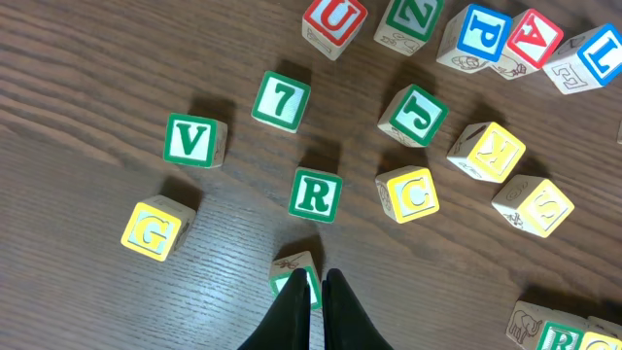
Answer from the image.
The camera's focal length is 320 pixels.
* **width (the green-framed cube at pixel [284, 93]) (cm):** 3.0
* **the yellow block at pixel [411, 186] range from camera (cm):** 20.2
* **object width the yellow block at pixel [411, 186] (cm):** 3.0
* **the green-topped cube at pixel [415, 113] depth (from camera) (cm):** 19.9
